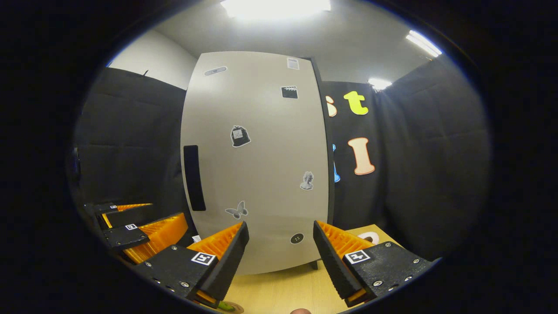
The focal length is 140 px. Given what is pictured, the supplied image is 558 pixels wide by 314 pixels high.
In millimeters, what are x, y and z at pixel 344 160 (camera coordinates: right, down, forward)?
(435, 4, 863)

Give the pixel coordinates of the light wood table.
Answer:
(287, 290)

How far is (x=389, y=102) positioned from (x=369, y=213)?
0.992 meters

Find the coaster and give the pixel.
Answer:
(231,308)

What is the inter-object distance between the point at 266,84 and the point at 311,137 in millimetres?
182

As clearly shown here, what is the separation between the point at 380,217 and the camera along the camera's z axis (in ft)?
2.346

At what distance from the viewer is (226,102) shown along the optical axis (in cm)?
24.6

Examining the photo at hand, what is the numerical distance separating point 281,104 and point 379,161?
34.75 inches

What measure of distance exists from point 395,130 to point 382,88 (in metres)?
0.513

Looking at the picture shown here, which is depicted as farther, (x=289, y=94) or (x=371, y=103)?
(x=371, y=103)

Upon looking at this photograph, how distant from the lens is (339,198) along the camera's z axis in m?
0.804

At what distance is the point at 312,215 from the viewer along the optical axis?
32.1 cm

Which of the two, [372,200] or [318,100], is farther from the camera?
[372,200]

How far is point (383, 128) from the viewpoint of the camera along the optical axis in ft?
2.712

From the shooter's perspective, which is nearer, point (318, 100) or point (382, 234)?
point (318, 100)

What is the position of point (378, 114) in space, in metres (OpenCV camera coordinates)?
(0.822, -0.426, 0.875)

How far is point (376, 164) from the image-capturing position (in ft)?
2.636

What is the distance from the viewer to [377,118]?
0.873 m

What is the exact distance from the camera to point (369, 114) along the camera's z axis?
2.943 ft
